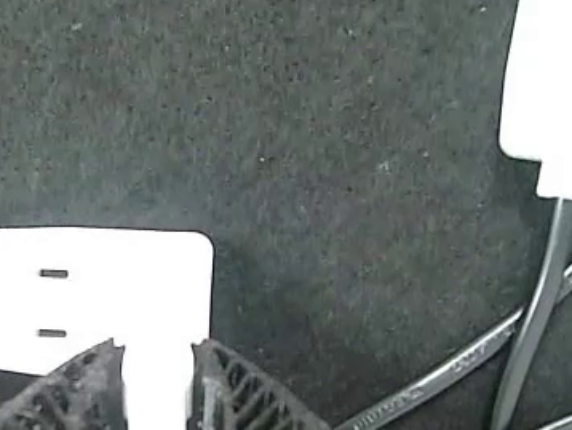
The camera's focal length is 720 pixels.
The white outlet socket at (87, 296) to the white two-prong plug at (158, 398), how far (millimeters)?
25 mm
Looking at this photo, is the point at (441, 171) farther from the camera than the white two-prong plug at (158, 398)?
yes
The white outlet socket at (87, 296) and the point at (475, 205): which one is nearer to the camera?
the white outlet socket at (87, 296)
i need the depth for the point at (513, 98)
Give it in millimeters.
152 mm
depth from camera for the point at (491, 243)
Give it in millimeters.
157 mm
